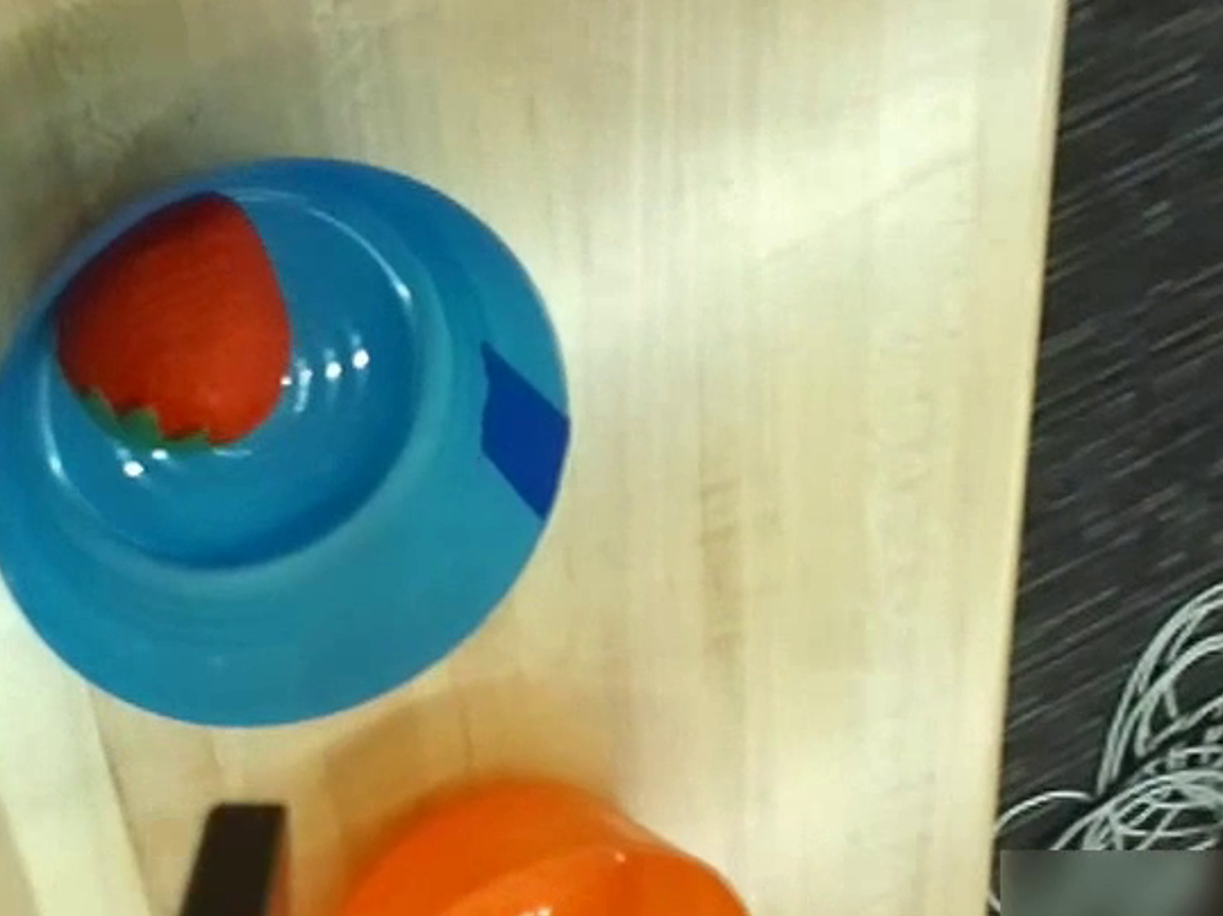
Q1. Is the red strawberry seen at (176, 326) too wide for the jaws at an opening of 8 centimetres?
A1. No

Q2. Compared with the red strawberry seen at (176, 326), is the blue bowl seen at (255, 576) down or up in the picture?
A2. Down

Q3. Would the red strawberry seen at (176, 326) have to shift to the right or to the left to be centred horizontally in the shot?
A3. Right

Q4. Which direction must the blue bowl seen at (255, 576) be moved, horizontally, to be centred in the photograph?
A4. Right

